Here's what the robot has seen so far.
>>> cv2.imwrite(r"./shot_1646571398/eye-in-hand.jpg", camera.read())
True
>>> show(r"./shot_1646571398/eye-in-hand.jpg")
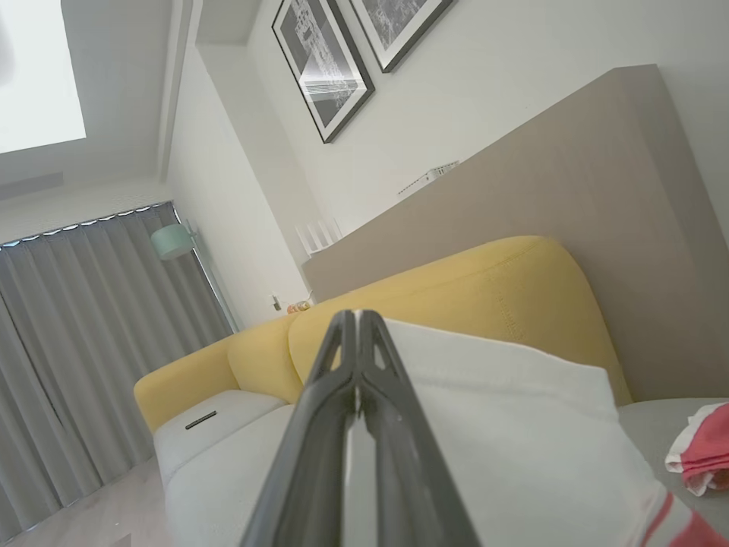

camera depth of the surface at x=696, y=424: 42 centimetres
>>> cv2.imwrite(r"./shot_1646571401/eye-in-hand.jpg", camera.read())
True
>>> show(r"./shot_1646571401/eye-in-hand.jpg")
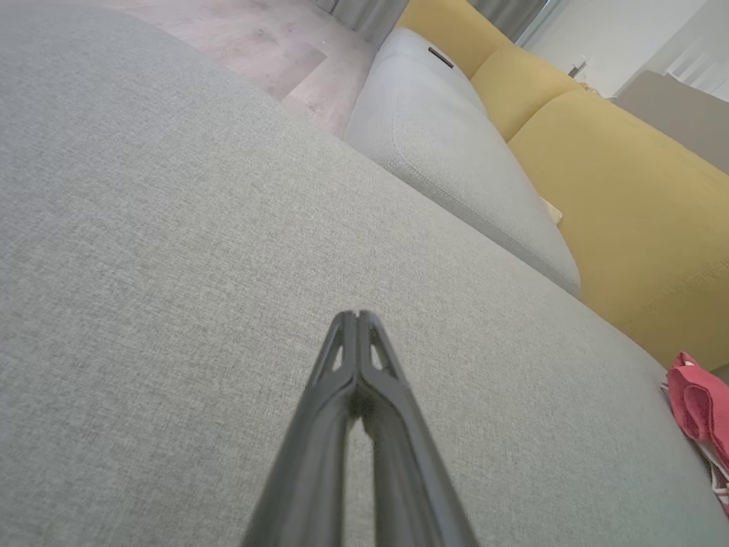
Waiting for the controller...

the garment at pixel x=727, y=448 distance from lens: 41 centimetres
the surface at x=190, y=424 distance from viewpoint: 15 centimetres
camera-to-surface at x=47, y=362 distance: 13 centimetres
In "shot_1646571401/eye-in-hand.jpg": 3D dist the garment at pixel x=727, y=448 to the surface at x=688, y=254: 45 centimetres
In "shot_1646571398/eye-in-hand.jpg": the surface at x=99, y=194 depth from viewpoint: 327 centimetres
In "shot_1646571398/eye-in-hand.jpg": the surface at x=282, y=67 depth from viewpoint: 192 centimetres
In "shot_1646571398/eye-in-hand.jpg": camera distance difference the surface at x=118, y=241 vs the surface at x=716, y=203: 250 centimetres
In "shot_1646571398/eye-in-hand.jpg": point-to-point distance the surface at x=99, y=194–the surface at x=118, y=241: 45 centimetres
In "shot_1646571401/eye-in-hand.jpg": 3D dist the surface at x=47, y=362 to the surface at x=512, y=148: 172 centimetres
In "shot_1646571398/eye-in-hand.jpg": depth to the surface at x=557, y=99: 100 centimetres
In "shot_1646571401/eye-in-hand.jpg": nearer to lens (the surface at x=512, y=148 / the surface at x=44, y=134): the surface at x=44, y=134
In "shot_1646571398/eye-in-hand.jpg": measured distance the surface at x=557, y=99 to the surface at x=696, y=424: 87 centimetres
